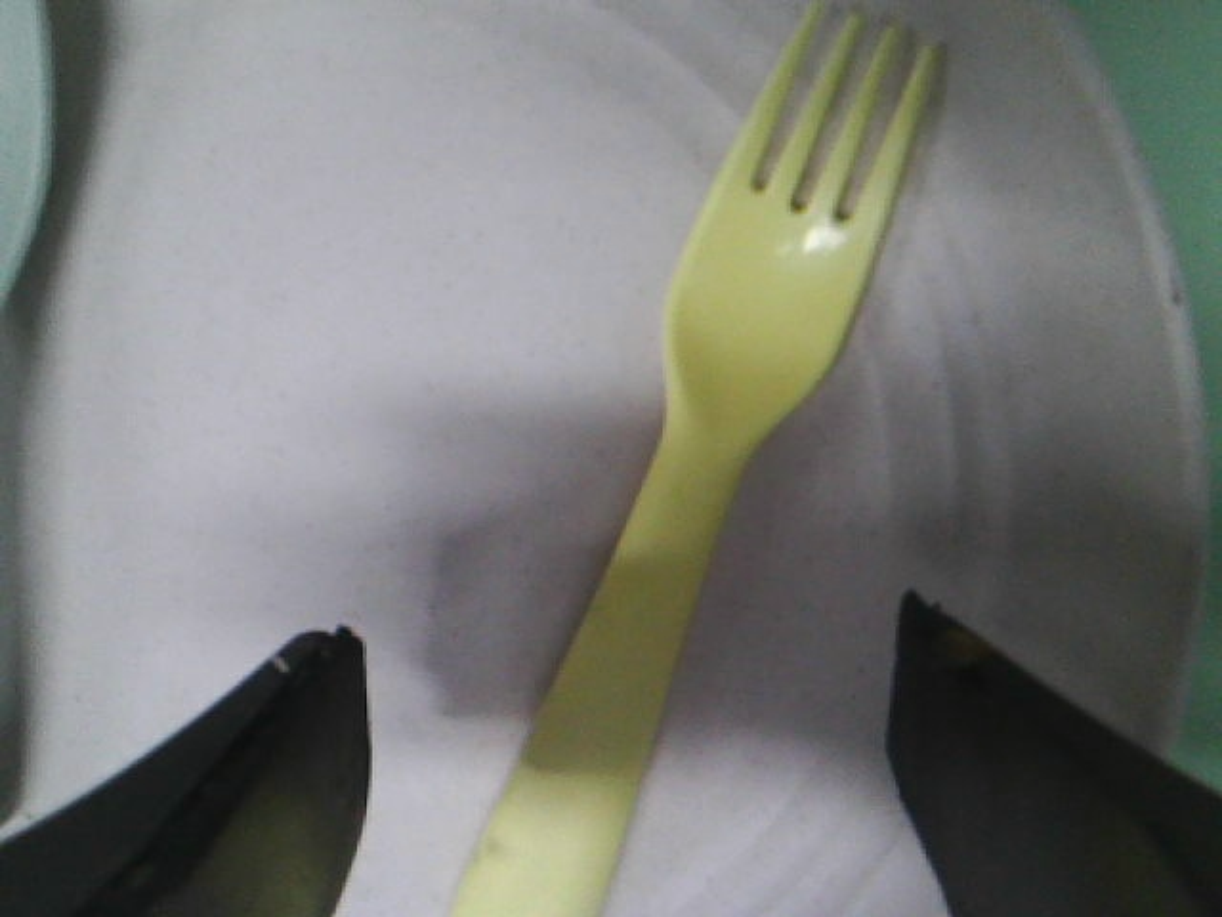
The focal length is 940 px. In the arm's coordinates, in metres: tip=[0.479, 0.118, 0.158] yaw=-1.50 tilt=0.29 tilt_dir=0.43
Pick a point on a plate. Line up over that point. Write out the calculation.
Plate: at (350, 381)
Where the gripper would land: (645, 634)
Error right in the image ≈ -0.045 m
Error up in the image ≈ 0.039 m
Image right, in the arm's axes = (cos(yaw), sin(yaw)) = (cos(-1.50), sin(-1.50)) = (0.071, -0.997)
Image up, in the arm's axes = (-sin(yaw), cos(yaw)) = (0.997, 0.071)
Move = error right × image right + error up × image up = -0.045 × (0.071, -0.997) + 0.039 × (0.997, 0.071) = (0.036, 0.048) m
New position = tip + move = (0.479, 0.118) + (0.036, 0.048) = (0.515, 0.166) m
Distance to move = √(0.036² + 0.048²) = 0.060 m
Lined up before the move (within 0.02 m)? 0.060 ≥ 0.02, so no
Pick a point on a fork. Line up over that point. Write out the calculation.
Fork: at (783, 247)
Where the gripper would land: (645, 634)
Error right in the image ≈ 0.020 m
Error up in the image ≈ 0.056 m
Image right, in the arm's axes = (cos(yaw), sin(yaw)) = (cos(-1.50), sin(-1.50)) = (0.071, -0.997)
Image up, in the arm's axes = (-sin(yaw), cos(yaw)) = (0.997, 0.071)
Move = error right × image right + error up × image up = 0.020 × (0.071, -0.997) + 0.056 × (0.997, 0.071) = (0.057, -0.016) m
New position = tip + move = (0.479, 0.118) + (0.057, -0.016) = (0.536, 0.102) m
Distance to move = √(0.057² + (-0.016)²) = 0.059 m
Lined up before the move (within 0.02 m)? 0.059 ≥ 0.02, so no
